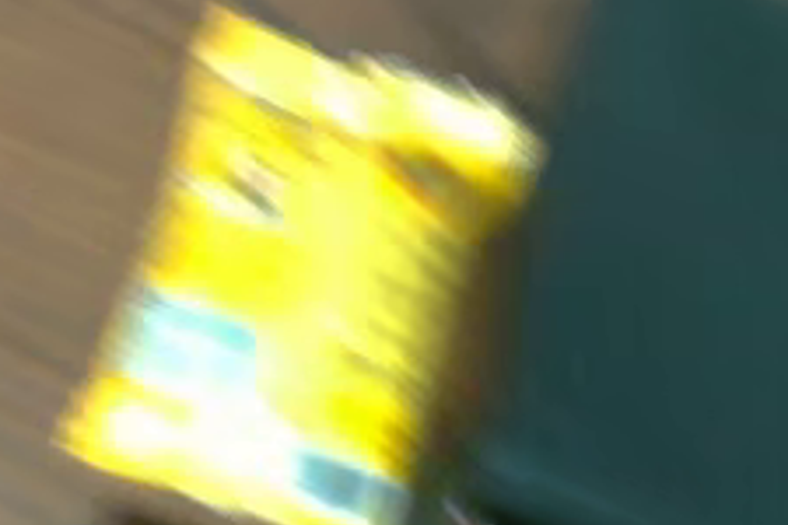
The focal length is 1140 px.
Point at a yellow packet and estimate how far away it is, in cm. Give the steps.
Location: (351, 169)
Opposite edges: (224, 508), (379, 65)
Size in the image = sqrt((379 - 224)^2 + (508 - 65)^2) = 469 px
True size: about 16.8 cm
Depth = focal length * true size / size in the image = 1140 * 16.8 / 469 = 40.8 cm
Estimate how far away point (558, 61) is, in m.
0.447
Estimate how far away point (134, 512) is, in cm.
39.7
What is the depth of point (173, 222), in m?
0.418
